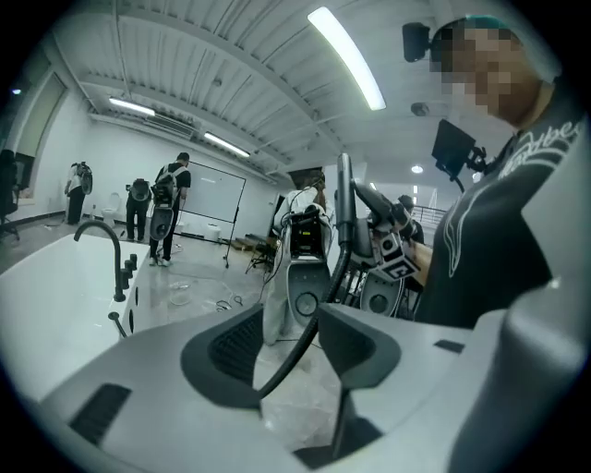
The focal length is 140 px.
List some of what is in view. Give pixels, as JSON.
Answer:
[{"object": "hose", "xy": [326, 297]}]

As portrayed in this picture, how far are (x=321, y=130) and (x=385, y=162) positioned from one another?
1.482m

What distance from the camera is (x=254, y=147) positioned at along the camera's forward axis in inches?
112.80

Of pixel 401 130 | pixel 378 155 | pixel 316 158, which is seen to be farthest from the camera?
pixel 316 158

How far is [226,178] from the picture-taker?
2.303m

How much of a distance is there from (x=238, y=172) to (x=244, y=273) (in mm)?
3312

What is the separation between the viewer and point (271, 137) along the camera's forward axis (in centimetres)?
266.2

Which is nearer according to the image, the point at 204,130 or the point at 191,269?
the point at 191,269

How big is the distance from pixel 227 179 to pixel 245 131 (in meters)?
1.322

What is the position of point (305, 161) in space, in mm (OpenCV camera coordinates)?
(284, -1826, 3116)

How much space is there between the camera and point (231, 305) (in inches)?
54.94

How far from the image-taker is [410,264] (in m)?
0.177

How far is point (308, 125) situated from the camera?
179.3 cm

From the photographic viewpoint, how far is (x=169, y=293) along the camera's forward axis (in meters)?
1.146

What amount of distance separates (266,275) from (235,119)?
3.198 metres

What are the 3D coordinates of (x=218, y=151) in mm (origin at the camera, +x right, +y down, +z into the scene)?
(-2191, -2479, 3414)

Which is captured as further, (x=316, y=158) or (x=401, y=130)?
(x=316, y=158)

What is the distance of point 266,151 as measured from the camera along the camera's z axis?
10.067ft
